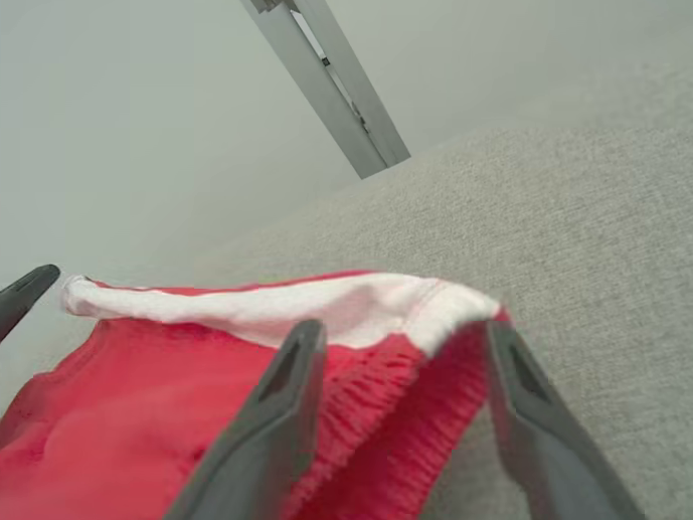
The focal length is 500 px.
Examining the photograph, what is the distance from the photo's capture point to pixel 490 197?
22.1 centimetres

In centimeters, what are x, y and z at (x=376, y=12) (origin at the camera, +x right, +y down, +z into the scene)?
(3.3, -26.2, 54.3)

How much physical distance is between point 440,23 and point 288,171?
26.2 centimetres

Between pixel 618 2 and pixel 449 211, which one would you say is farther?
pixel 618 2

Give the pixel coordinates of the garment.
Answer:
[126, 417]

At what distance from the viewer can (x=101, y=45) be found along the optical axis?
0.613 m

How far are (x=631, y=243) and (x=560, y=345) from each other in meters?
0.044

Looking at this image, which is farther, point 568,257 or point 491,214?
point 491,214

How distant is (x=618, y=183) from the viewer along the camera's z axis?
17.9 cm

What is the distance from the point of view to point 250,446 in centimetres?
7.7

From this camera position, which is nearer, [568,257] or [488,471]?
[488,471]

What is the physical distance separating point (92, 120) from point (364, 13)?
0.376 m

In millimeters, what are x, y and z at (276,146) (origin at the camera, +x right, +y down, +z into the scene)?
(-88, -145, 658)

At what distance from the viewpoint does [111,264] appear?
818mm

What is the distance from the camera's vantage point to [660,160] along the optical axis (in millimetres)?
177

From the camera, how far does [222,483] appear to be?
0.234ft

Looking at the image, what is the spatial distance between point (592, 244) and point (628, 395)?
61mm

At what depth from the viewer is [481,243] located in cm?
19.6
